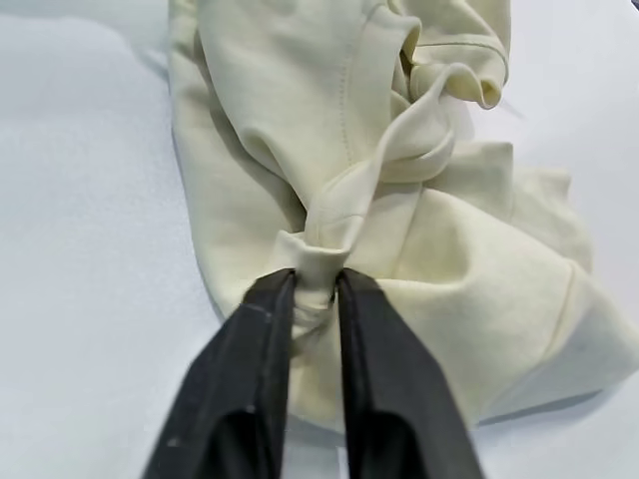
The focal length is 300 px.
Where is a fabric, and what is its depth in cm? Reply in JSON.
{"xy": [324, 162], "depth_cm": 12.3}
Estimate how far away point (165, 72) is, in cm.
15.8
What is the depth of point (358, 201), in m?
0.103
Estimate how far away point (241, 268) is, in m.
0.113
